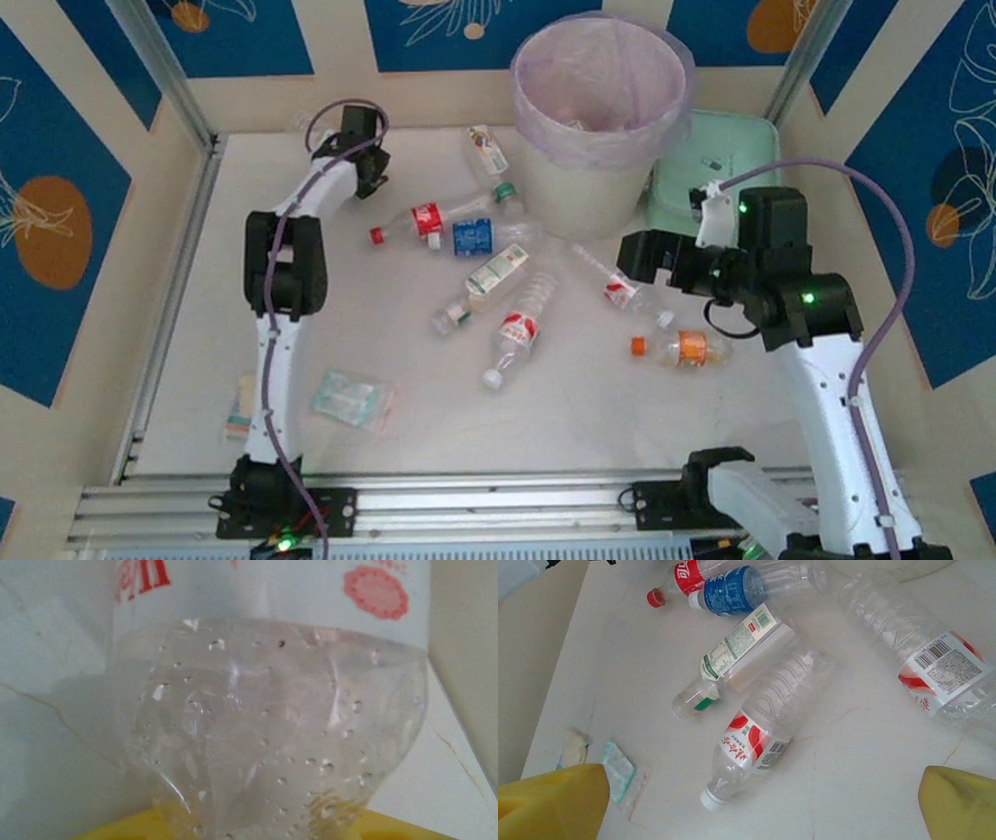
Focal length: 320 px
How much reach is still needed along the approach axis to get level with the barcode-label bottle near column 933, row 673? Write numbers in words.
seventeen centimetres
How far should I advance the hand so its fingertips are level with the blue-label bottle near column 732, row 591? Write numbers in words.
thirty-five centimetres
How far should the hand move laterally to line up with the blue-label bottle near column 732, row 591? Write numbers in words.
left four centimetres
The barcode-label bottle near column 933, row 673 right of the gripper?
yes
